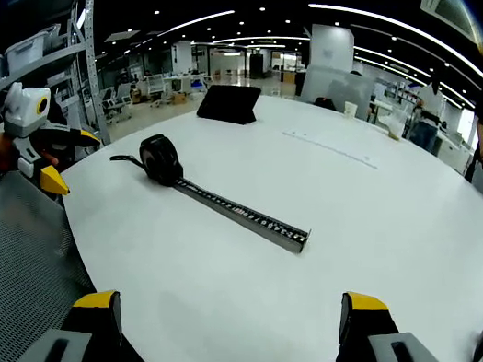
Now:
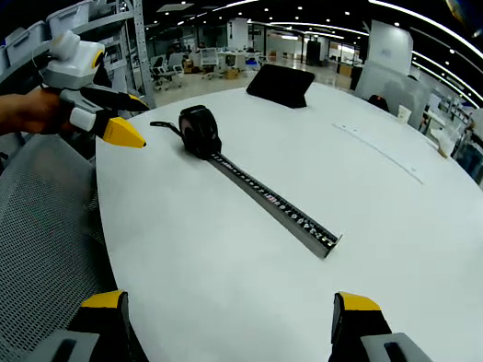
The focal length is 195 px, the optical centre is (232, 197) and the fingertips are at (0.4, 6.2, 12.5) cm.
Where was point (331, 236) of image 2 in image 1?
[301, 232]
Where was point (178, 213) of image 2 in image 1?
[154, 239]
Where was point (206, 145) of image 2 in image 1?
[168, 172]
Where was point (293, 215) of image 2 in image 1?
[263, 221]
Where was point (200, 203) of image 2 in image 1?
[172, 226]
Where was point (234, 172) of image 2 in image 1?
[199, 194]
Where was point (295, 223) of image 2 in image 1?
[266, 228]
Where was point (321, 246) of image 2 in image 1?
[294, 243]
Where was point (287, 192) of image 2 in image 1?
[252, 202]
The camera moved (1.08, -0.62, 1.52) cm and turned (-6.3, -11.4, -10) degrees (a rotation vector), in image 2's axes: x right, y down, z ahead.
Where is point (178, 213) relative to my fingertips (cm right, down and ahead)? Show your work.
In image 1: (154, 239)
Lens distortion: too large to triangulate
Estimated depth ≈ 25.4 cm
Right of the camera = (x − centre x) × depth / focal length = (178 − 232) × 25.4 / 195 = -7.0 cm
Down from the camera = (y − centre y) × depth / focal length = (213 − 197) × 25.4 / 195 = 2.1 cm
Offset = (right, down, depth) − fingertips = (-7.0, 2.1, 25.4) − (0.4, 6.2, 12.5) = (-7.4, -4.1, 12.9) cm
Between the fingers? no
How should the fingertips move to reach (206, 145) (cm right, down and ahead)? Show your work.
In image 1: (168, 172)
Lens distortion: small
With the camera's turn undone = (168, 172) rotated by (6.3, 11.4, 10) degrees = (215, 144)
Shift in x = 215 − 206 = 9 px, too small to triangulate
Estimated depth ≈ 32.4 cm
Right of the camera ≈ -4.4 cm
Down from the camera ≈ -8.9 cm
Offset = (right, down, depth) − fingertips = (-4.4, -8.9, 32.4) − (0.4, 6.2, 12.5) = (-4.8, -15.1, 19.9) cm
Between the fingers? no
